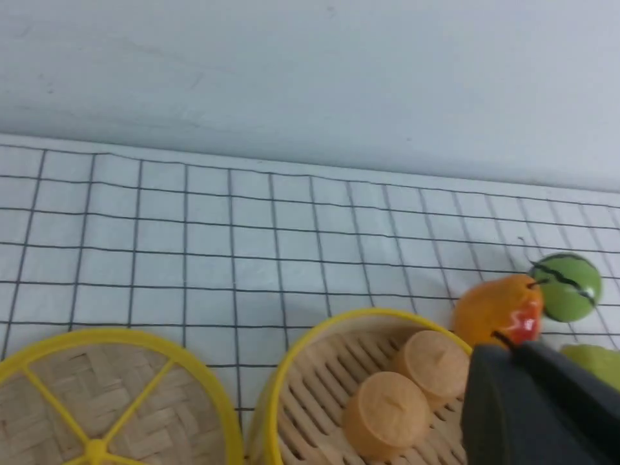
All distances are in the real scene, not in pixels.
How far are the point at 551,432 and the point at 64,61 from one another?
52.2 cm

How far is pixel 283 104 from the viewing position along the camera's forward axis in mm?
583

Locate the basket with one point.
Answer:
(284, 369)

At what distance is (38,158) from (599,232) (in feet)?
1.99

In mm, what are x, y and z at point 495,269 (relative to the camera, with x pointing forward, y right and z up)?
(603, 187, -38)

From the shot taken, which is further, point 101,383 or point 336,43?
point 336,43

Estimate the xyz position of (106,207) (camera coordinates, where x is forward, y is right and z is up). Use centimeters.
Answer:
(50.9, -18.0, 2.2)

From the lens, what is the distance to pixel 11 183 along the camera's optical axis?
49.6 centimetres

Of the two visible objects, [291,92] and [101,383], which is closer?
[101,383]

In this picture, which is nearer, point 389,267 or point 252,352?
point 252,352

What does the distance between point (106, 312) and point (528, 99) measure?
1.532ft

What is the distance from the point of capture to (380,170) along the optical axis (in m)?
0.68

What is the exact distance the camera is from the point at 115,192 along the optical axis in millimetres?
521

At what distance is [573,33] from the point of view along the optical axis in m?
0.56

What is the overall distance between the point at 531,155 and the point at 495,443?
25.59 inches

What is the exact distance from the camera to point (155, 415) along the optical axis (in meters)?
0.39

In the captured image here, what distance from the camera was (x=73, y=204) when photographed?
1.643ft

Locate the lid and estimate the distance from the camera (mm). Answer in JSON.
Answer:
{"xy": [90, 401], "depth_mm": 387}

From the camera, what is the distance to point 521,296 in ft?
1.59
